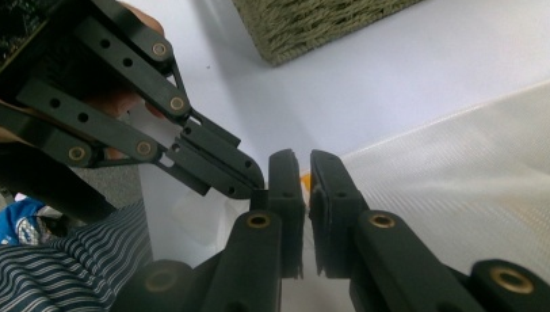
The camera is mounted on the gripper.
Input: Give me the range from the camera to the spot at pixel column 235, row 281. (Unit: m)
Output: roughly 0.051 meters
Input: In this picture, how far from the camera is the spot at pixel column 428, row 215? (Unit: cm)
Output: roughly 14.5 centimeters
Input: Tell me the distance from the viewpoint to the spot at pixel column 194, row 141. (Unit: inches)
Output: roughly 4.6 inches
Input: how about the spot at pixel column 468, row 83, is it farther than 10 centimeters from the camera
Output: yes
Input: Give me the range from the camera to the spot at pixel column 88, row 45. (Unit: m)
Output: roughly 0.111 meters
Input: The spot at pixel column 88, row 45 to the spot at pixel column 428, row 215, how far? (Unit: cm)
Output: roughly 16.7 centimeters
